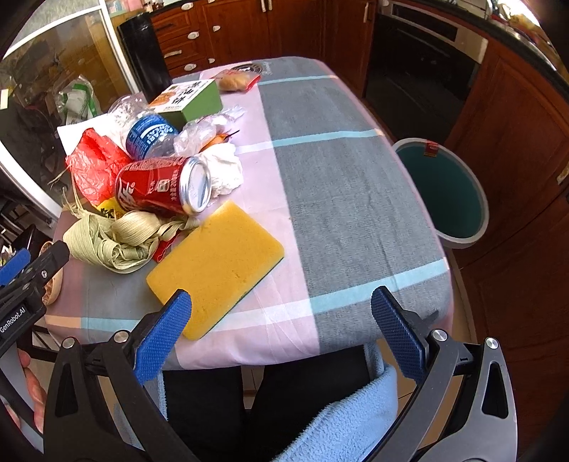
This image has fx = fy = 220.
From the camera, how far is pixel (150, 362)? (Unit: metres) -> 0.06
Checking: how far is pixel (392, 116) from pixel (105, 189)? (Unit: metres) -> 1.03
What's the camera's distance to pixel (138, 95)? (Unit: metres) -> 0.22
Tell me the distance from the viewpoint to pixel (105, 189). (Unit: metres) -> 0.20
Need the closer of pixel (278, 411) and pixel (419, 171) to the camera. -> pixel (278, 411)
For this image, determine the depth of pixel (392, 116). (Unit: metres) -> 0.79
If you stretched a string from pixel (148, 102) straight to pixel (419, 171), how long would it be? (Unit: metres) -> 0.59
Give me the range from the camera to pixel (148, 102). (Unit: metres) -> 0.32
